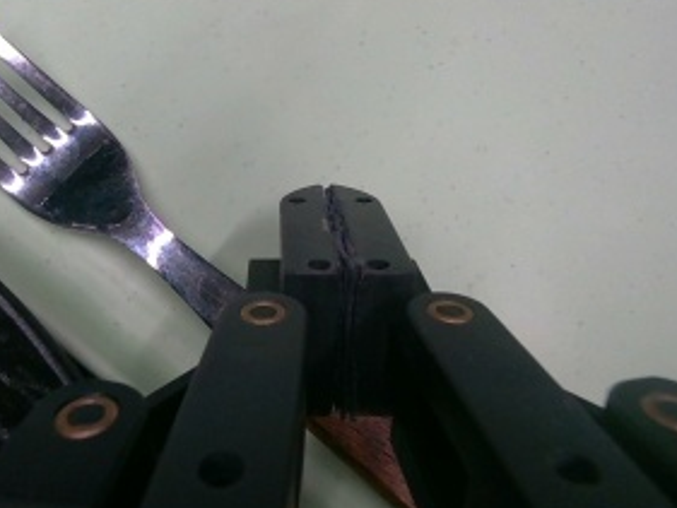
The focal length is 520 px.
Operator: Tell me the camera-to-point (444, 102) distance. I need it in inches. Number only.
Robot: 5.0
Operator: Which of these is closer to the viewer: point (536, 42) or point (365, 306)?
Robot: point (365, 306)
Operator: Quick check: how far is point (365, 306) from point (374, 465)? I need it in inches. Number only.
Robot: 1.3
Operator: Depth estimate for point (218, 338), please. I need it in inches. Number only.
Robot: 2.7
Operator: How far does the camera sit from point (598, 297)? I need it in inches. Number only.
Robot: 4.9
